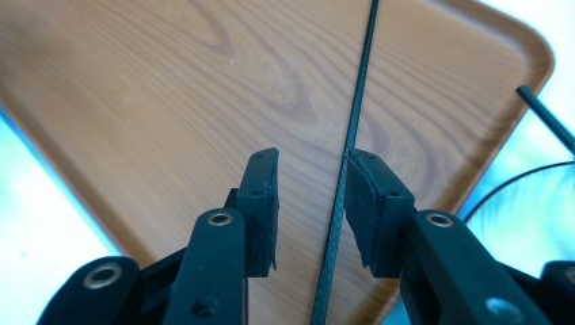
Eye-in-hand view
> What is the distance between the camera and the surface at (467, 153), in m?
The depth is 0.165 m.
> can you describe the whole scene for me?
a dark two-fingered gripper reaches in from the bottom of the view, over a brown wood-grain tray. a long, thin dark stick runs between the open fingers, and another dark stick and a thin dark cable-like curve show at the right. the surface around the tray is bright, with white and blue-cyan tones.
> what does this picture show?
a black robot-style gripper with its fingers open around a thin dark stick above a wood-patterned tray.
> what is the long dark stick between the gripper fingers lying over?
the brown wood-grain tray
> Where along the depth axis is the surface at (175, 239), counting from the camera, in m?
Estimated at 0.145 m.
